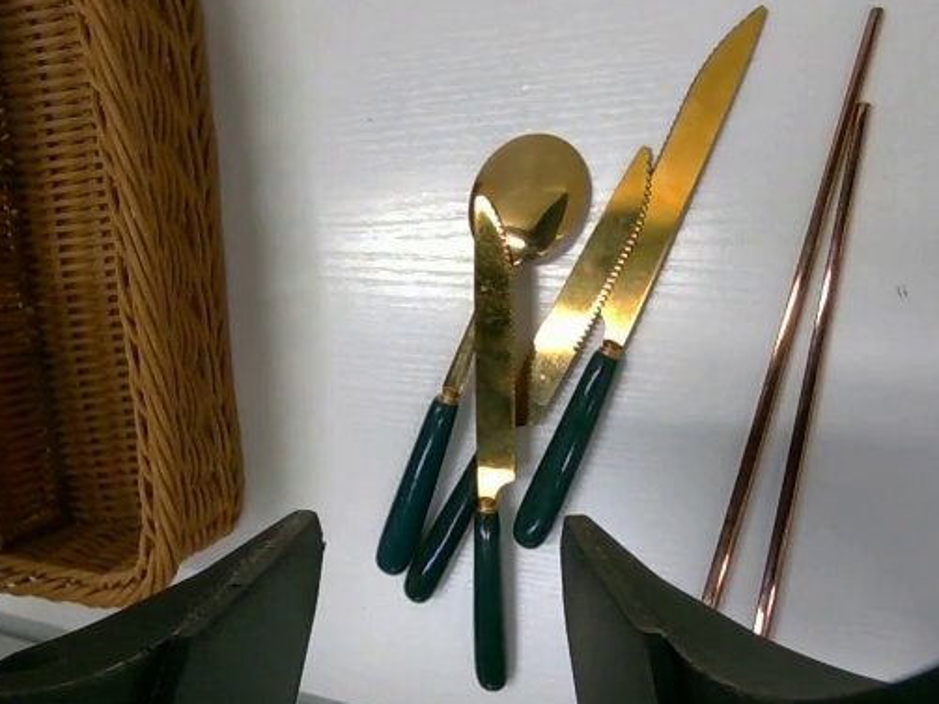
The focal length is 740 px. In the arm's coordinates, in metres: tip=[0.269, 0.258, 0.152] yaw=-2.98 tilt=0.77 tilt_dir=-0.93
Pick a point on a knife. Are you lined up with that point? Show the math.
Knife: at (708, 101)
Spot straight below the gripper: (606, 421)
Gap right in the image ≈ 0.030 m
Gap up in the image ≈ 0.108 m
Image right, in the arm's axes = (cos(yaw), sin(yaw)) = (cos(-2.98), sin(-2.98)) = (-0.987, -0.161)
Image up, in the arm's axes = (-sin(yaw), cos(yaw)) = (0.161, -0.987)
Move = gap right × image right + gap up × image up = 0.030 × (-0.987, -0.161) + 0.108 × (0.161, -0.987) = (-0.012, -0.111) m
Goal = tip + move = (0.269, 0.258) + (-0.012, -0.111) = (0.257, 0.147) m
Distance to move = √((-0.012)² + (-0.111)²) = 0.112 m
Lined up (within 0.02 m)? 0.112 ≥ 0.02, so no
